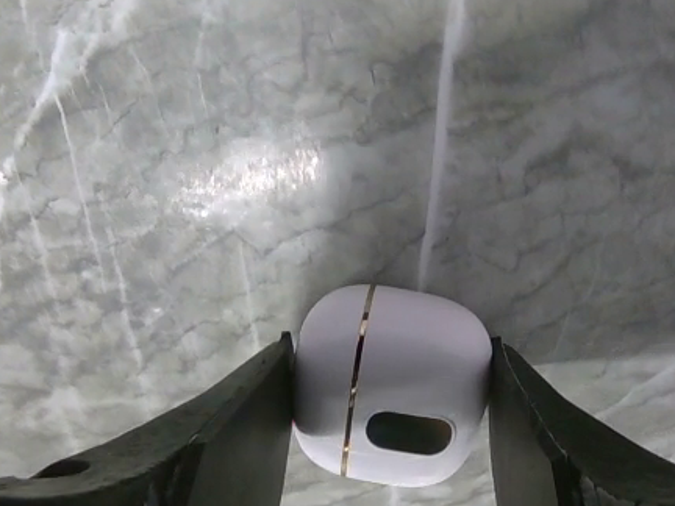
How much distance lies between the white pod at pixel [394, 405] and the spot at [202, 52], point to point?
Around 0.080 m.
How much distance lies between the spot at [488, 147] and the spot at [333, 494], point to point?
Around 0.124 m.
How much distance lies between the spot at [482, 358] and the spot at [322, 24], point to point?
Around 0.074 m.
How much distance lies between the spot at [227, 27] and the spot at [85, 431], point to point?
Around 0.139 m.
How far back from the lens is the white pod at pixel [394, 405]?
I'd say 0.129 m.
Work out how far the spot at [227, 27] is from the camera's viewpoint.
Roughly 0.119 m from the viewpoint.
Does the spot at [488, 147] lie beyond 0.08 m of the camera? True or false?
True.
Of the spot at [85, 431] and the spot at [202, 52], which is a longer way from the camera?
I think the spot at [85, 431].
